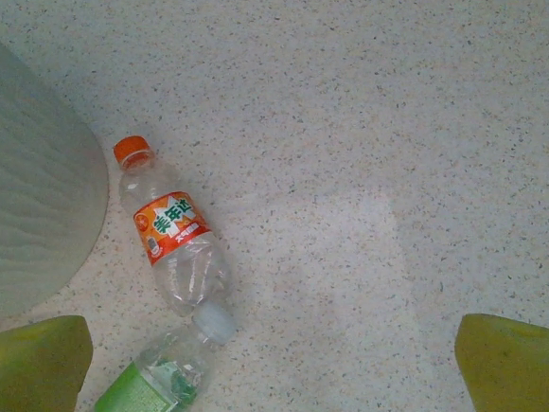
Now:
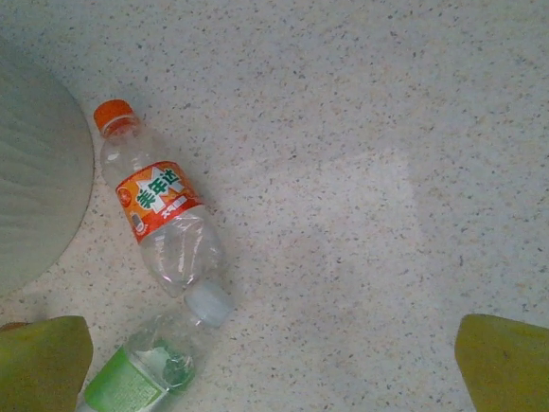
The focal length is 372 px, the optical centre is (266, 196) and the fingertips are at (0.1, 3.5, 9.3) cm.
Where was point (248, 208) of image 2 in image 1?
[250, 236]
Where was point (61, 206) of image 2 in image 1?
[78, 229]
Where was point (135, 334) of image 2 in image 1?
[146, 351]
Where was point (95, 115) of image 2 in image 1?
[114, 149]
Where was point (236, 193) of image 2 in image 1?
[239, 223]
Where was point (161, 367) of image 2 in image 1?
[170, 381]
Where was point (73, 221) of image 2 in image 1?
[86, 245]
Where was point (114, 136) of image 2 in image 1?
[132, 168]
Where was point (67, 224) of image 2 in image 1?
[81, 248]
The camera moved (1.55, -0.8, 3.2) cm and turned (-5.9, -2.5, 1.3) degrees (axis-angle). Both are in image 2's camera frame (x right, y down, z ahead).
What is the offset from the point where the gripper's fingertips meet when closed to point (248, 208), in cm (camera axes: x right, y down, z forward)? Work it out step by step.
Match in image 1: (250, 236)
Lens distortion: small
With the camera's turn undone = (250, 236) rotated by (5.9, 2.5, -1.3) degrees = (267, 198)
Parallax in x = 267 - 248 = 19 px
Pixels from centre = 267 - 266 = 1 px
Depth = (focal length * move right - pixels from centre * move ahead) / parallax = (372 * 1.55 - 1 * 3.2) / 19 = (576.6 - 3.2) / 19 = 573.4 / 19 = 30.2 cm
Right of the camera = (x - centre x) * depth / focal length = (248 - 266) * 30.2 / 372 = -1.5 cm
Down from the camera = (y - centre y) * depth / focal length = (208 - 196) * 30.2 / 372 = 1.0 cm
From the fingertips = (right, down, depth) - fingertips = (-1.5, 1.0, 30.2) - (0.1, 3.5, 9.3) = (-1.6, -2.5, 20.9) cm
If I closed now, would that point be between the fingertips? no
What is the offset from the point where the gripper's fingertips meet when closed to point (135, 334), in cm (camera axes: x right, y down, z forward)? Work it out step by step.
Match in image 1: (146, 351)
Lens distortion: small
With the camera's turn undone = (146, 351) rotated by (5.9, 2.5, -1.3) degrees = (171, 308)
Parallax in x = 171 - 135 = 36 px
Pixels from centre = 171 - 266 = -95 px
Depth = (focal length * move right - pixels from centre * move ahead) / parallax = (372 * 1.55 - (-95) * 3.2) / 36 = (576.6 - (-304)) / 36 = 880.6 / 36 = 24.5 cm
Right of the camera = (x - centre x) * depth / focal length = (135 - 266) * 24.5 / 372 = -8.6 cm
Down from the camera = (y - centre y) * depth / focal length = (334 - 196) * 24.5 / 372 = 9.1 cm
From the fingertips = (right, down, depth) - fingertips = (-8.6, 9.1, 24.5) - (0.1, 3.5, 9.3) = (-8.7, 5.6, 15.2) cm
If I closed now, would that point be between the fingertips? no
